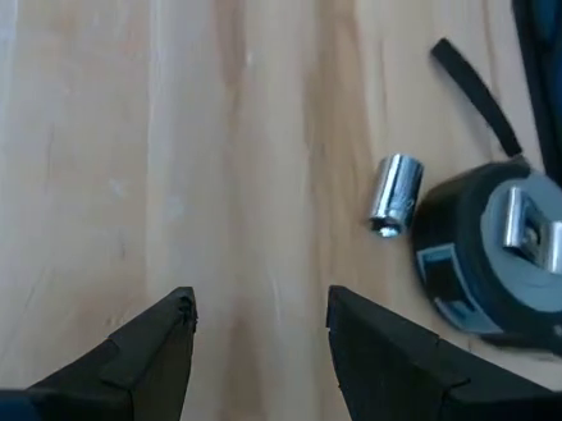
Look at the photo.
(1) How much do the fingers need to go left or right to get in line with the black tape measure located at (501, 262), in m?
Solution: right 0.080
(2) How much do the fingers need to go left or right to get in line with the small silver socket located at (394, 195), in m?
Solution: right 0.051
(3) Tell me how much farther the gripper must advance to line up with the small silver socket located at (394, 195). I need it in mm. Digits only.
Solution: 50
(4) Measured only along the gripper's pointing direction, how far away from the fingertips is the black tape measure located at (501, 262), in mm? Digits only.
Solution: 28
